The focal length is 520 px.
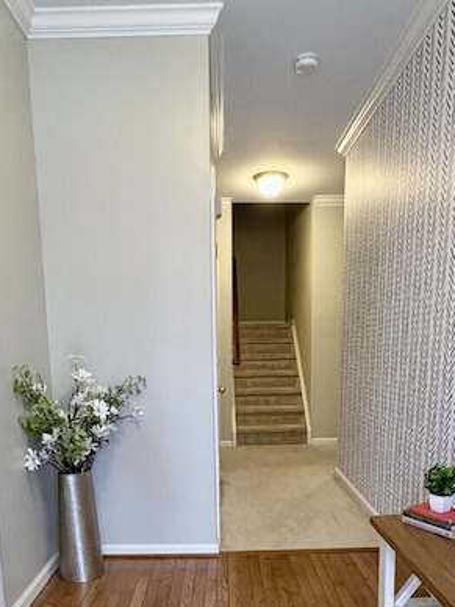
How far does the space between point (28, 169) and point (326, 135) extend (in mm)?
2468

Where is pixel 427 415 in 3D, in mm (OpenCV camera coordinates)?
(1019, 594, 2590)

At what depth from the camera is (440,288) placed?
256 cm

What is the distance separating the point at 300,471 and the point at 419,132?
300 cm

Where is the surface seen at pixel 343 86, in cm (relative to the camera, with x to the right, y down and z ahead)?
(70, -122, 366)

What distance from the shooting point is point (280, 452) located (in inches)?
222

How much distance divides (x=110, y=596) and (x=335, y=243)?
15.4 ft

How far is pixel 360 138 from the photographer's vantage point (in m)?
4.16

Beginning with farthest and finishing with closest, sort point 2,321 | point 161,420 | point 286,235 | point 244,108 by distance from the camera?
point 286,235 > point 244,108 > point 161,420 > point 2,321

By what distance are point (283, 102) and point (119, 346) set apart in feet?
6.78

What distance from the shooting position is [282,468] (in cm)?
488

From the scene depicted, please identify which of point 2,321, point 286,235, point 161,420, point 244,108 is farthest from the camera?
point 286,235

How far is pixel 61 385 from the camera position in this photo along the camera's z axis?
2.73 meters

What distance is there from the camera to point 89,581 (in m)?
2.38

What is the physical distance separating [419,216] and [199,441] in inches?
64.3

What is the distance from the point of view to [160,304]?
277 cm

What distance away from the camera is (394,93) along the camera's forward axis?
342cm

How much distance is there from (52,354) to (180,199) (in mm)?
1027

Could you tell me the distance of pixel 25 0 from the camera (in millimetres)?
2755

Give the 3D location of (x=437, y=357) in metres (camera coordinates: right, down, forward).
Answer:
(1.01, 0.29, 2.53)

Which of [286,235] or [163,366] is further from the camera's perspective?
[286,235]

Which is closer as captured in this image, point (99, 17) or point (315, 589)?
point (315, 589)

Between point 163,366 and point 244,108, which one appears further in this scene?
point 244,108
